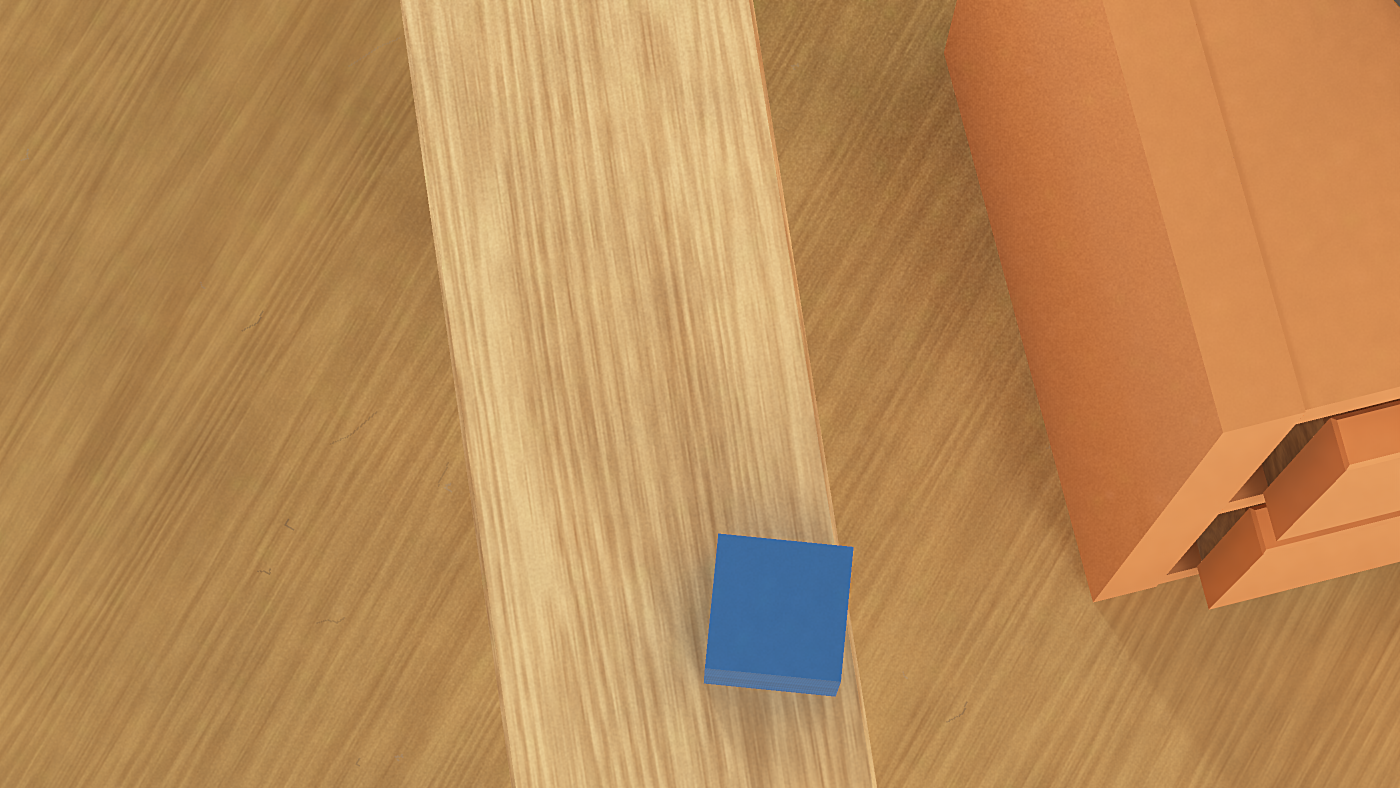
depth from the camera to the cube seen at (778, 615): 90 centimetres.
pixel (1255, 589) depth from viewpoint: 108 centimetres.
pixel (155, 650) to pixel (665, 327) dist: 25 centimetres.
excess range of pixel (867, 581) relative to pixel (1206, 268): 26 centimetres.
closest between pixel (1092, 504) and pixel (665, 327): Pixel (665, 327).
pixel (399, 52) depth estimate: 115 centimetres.
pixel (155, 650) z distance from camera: 112 centimetres.
